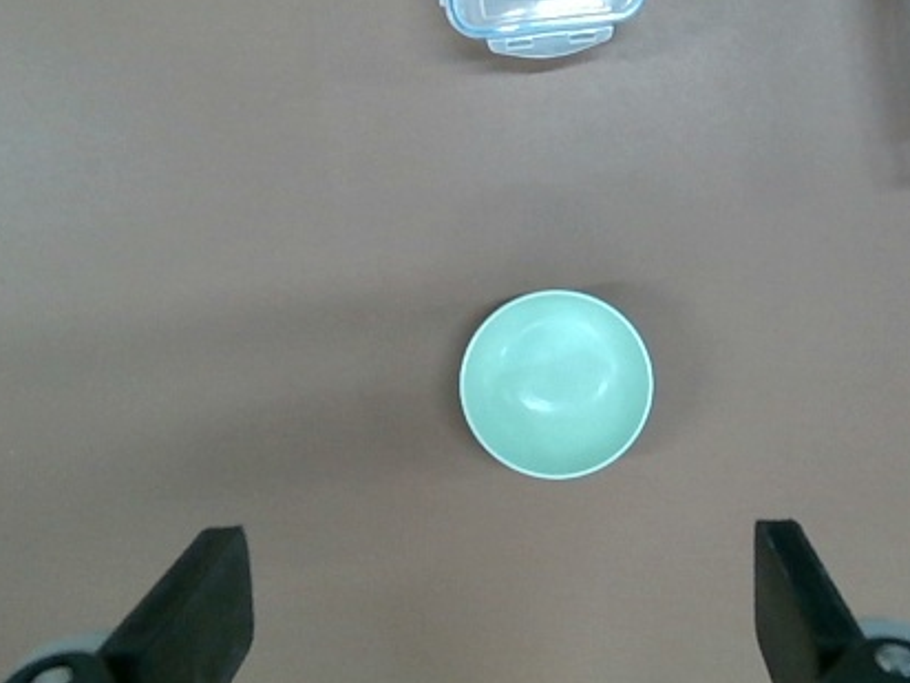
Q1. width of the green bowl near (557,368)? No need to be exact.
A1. 5 inches, roughly.

